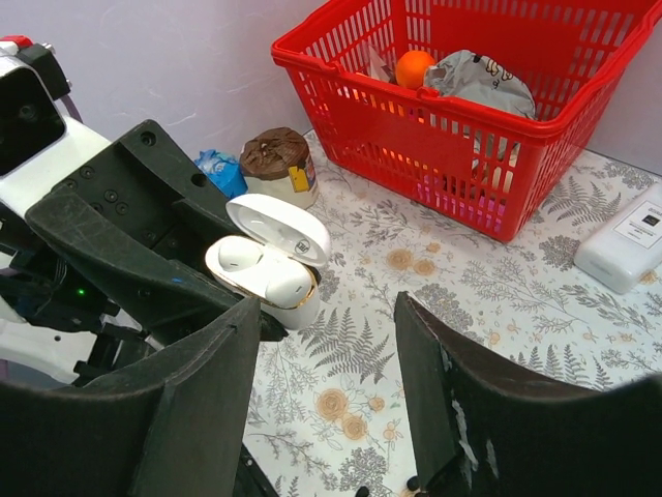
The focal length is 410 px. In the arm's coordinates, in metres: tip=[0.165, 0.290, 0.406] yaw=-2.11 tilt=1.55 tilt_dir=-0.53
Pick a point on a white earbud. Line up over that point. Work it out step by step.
White earbud: at (240, 254)
Going straight down, the gripper lands at: (410, 487)
Error right in the image ≈ -0.037 m
Error up in the image ≈ 0.028 m
Image right, in the arm's axes = (cos(yaw), sin(yaw)) = (cos(-2.11), sin(-2.11)) = (-0.513, -0.858)
Image up, in the arm's axes = (-sin(yaw), cos(yaw)) = (0.858, -0.513)
Move = error right × image right + error up × image up = -0.037 × (-0.513, -0.858) + 0.028 × (0.858, -0.513) = (0.043, 0.017) m
Goal = tip + move = (0.165, 0.290) + (0.043, 0.017) = (0.208, 0.307) m
Distance to move = √(0.043² + 0.017²) = 0.046 m
Lined up to begin with (within 0.02 m)? 0.046 ≥ 0.02, so no
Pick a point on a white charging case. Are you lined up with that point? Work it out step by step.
White charging case: at (286, 232)
Going straight down, the gripper lands at: (410, 487)
Error right in the image ≈ -0.017 m
Error up in the image ≈ 0.035 m
Image right, in the arm's axes = (cos(yaw), sin(yaw)) = (cos(-2.11), sin(-2.11)) = (-0.513, -0.858)
Image up, in the arm's axes = (-sin(yaw), cos(yaw)) = (0.858, -0.513)
Move = error right × image right + error up × image up = -0.017 × (-0.513, -0.858) + 0.035 × (0.858, -0.513) = (0.039, -0.003) m
Goal = tip + move = (0.165, 0.290) + (0.039, -0.003) = (0.204, 0.287) m
Distance to move = √(0.039² + (-0.003)²) = 0.039 m
Lined up (within 0.02 m)? 0.039 ≥ 0.02, so no
